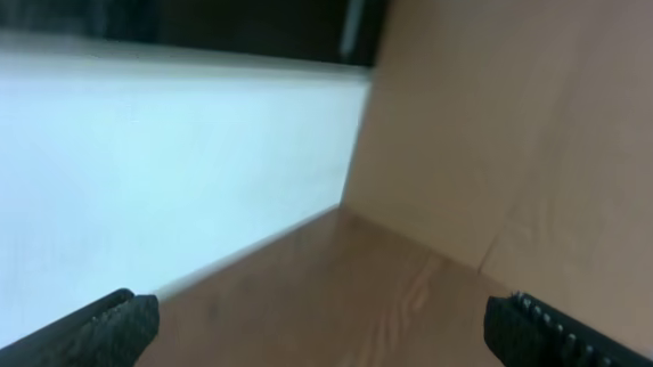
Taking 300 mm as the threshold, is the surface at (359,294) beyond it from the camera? yes
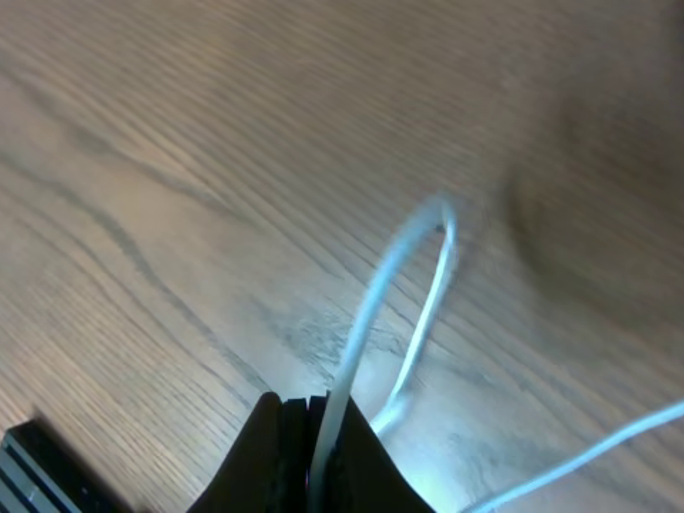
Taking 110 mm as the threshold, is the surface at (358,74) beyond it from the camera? yes
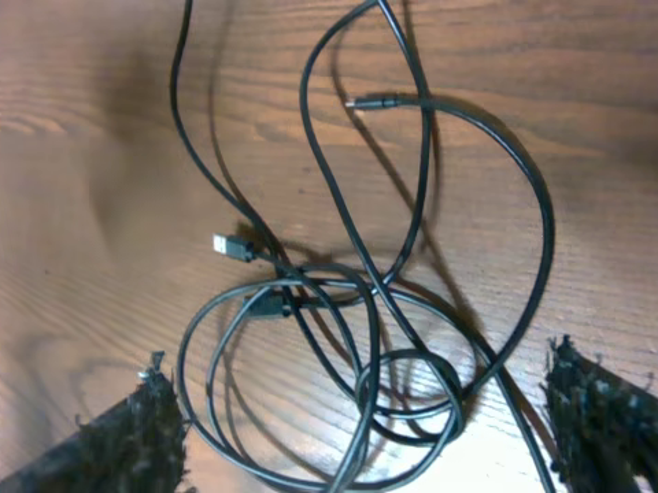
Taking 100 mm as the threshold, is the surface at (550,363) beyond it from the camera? yes
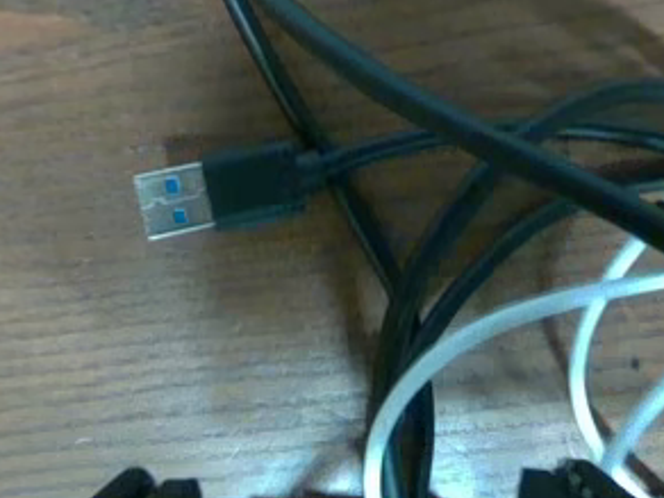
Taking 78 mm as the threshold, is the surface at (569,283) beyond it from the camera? yes
